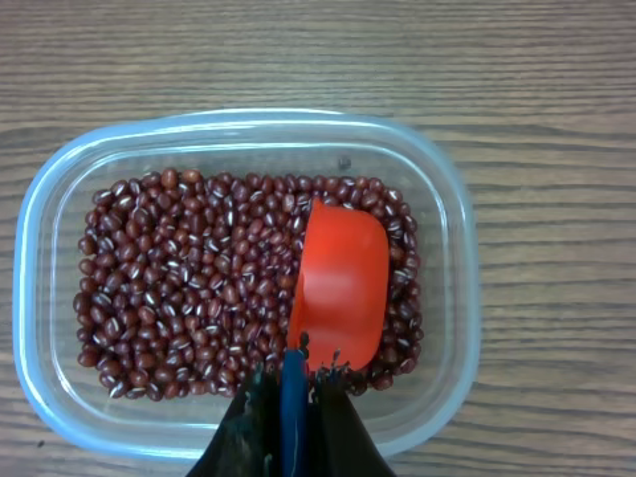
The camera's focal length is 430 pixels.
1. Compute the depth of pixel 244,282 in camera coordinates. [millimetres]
174 mm from the camera.
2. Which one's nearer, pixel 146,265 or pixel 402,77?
Pixel 146,265, I think.
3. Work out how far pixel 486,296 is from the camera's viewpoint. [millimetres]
Close to 214 mm.
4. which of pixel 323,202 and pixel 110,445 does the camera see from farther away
Pixel 323,202, I'd say.
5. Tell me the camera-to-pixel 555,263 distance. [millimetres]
215 mm, roughly.
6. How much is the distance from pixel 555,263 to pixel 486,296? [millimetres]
It's about 38 mm.
